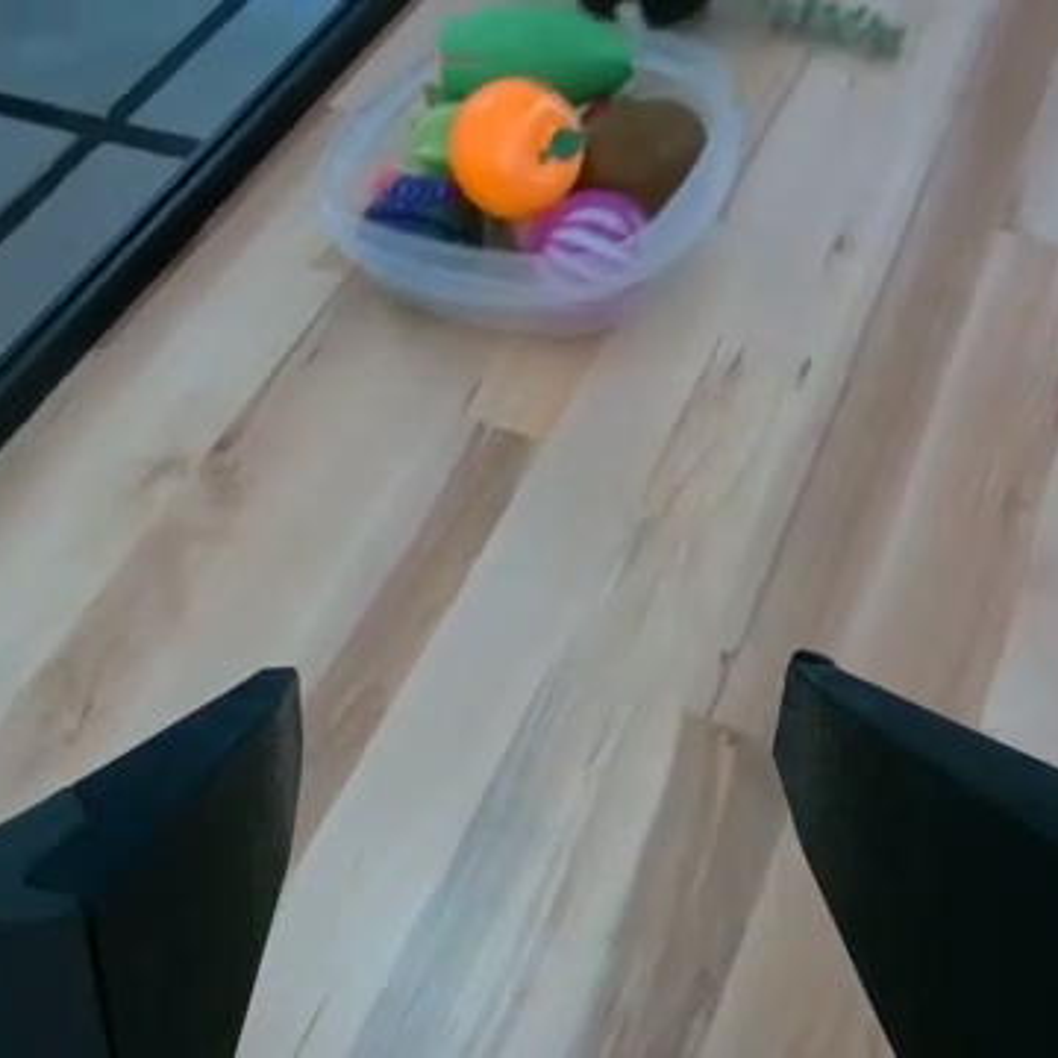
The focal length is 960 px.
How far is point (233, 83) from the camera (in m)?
2.118
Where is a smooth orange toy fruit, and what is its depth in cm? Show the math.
Position in the image: (515, 136)
Opposite edges: (517, 80), (517, 218)
Span in the image = 218 - 80 = 138 px
Real span ≈ 5.4 cm
Depth = focal length · real span / span in the image = 960 · 5.4 / 138 = 37.6 cm
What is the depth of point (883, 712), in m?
0.089
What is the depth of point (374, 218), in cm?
40.7
